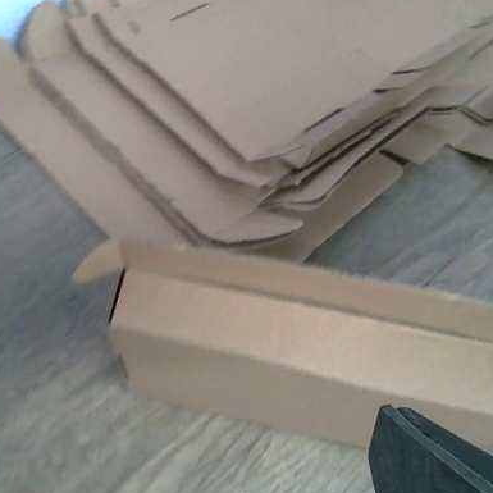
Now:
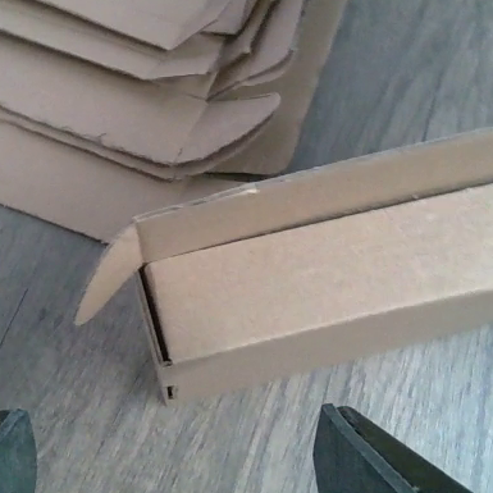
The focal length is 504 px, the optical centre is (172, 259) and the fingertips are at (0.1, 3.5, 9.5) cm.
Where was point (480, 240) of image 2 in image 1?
[322, 341]
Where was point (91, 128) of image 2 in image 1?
[168, 191]
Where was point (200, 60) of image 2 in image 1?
[264, 177]
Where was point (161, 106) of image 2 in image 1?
[222, 197]
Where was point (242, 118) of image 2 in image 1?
[270, 227]
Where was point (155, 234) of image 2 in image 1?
[133, 252]
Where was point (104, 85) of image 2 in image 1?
[191, 166]
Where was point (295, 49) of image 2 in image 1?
[328, 196]
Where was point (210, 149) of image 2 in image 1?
[238, 238]
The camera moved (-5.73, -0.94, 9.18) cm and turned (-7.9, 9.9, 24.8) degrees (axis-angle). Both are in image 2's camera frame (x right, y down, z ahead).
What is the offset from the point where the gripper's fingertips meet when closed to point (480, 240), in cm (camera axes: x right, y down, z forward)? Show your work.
Same point in image 1: (322, 341)
Lens distortion: small
With the camera's turn undone = (322, 341) rotated by (7.9, -9.9, -24.8) degrees = (238, 222)
Parallax in x = 238 - 480 = -242 px
Pixels from centre = 238 - 172 = 66 px
Depth = (focal length * move right - pixels from centre * move ahead) / parallax = (504 * (-5.73) - 66 * 9.18) / (-242) = (-2887.92 - 605.88) / (-242) = -3493.8 / (-242) = 14.4 cm
Right of the camera = (x - centre x) * depth / focal length = (480 - 172) * 14.4 / 504 = 8.8 cm
Down from the camera = (y - centre y) * depth / focal length = (240 - 259) * 14.4 / 504 = -0.5 cm
Offset = (right, down, depth) - fingertips = (8.8, -0.5, 14.4) - (0.1, 3.5, 9.5) = (8.7, -4.0, 4.9) cm
Between the fingers? no
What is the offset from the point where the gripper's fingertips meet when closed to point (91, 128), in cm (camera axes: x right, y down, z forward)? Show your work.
Same point in image 1: (168, 191)
Lens distortion: small
With the camera's turn undone = (168, 191) rotated by (7.9, -9.9, -24.8) degrees = (36, 146)
Parallax in x = 36 - 91 = -55 px
Pixels from centre = 36 - 172 = -136 px
Depth = (focal length * move right - pixels from centre * move ahead) / parallax = (504 * (-5.73) - (-136) * 9.18) / (-55) = (-2887.92 - (-1248.48)) / (-55) = -1639.44 / (-55) = 29.8 cm
Right of the camera = (x - centre x) * depth / focal length = (91 - 172) * 29.8 / 504 = -4.8 cm
Down from the camera = (y - centre y) * depth / focal length = (128 - 259) * 29.8 / 504 = -7.7 cm
Offset = (right, down, depth) - fingertips = (-4.8, -7.7, 29.8) - (0.1, 3.5, 9.5) = (-4.9, -11.2, 20.3) cm
Between the fingers? no
